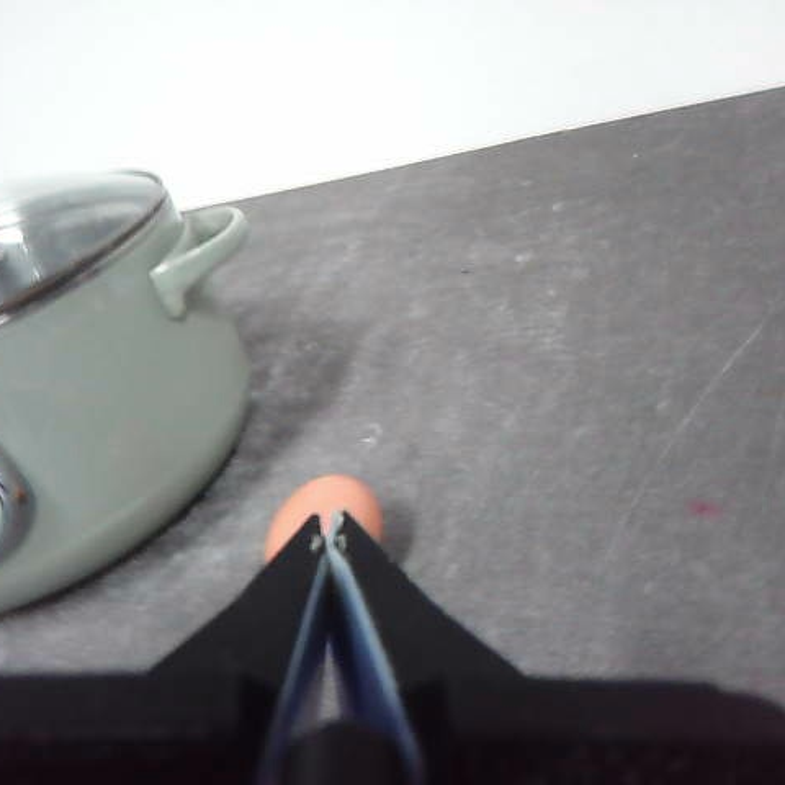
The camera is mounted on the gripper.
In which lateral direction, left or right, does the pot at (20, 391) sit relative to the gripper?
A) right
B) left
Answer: B
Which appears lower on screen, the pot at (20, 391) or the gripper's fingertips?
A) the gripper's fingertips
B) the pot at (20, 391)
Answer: A
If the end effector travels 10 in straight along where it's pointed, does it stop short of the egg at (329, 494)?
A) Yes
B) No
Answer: B
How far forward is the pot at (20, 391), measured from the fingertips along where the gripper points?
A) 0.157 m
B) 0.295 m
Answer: A
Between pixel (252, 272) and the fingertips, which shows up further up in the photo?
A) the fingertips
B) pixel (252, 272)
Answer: B
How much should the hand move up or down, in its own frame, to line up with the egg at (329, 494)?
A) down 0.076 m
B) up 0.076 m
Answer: A
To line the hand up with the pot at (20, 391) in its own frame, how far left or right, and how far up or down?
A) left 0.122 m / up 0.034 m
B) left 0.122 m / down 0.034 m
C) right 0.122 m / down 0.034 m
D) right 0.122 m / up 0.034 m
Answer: B
